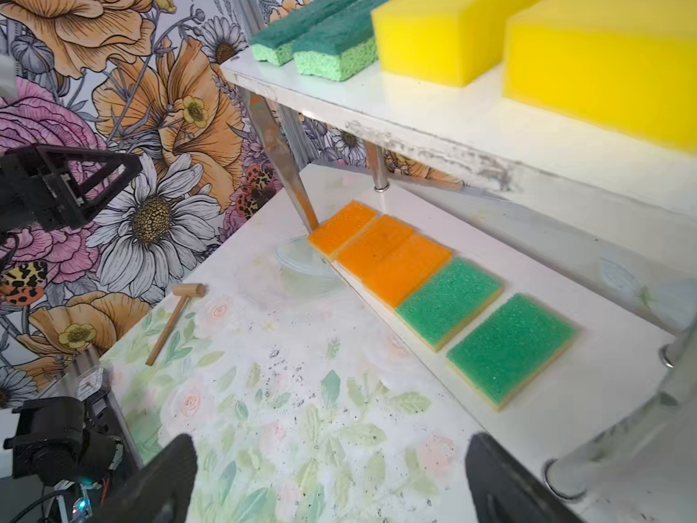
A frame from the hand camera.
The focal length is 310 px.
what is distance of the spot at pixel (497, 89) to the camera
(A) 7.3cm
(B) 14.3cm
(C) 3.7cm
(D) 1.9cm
B

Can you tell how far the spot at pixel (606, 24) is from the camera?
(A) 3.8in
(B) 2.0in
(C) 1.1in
A

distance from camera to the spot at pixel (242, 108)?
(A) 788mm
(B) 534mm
A

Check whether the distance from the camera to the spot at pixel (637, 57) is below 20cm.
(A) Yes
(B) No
A

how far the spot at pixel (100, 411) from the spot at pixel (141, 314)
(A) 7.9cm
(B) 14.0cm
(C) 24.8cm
C

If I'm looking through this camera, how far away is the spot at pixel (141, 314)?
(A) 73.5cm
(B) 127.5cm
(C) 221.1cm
A

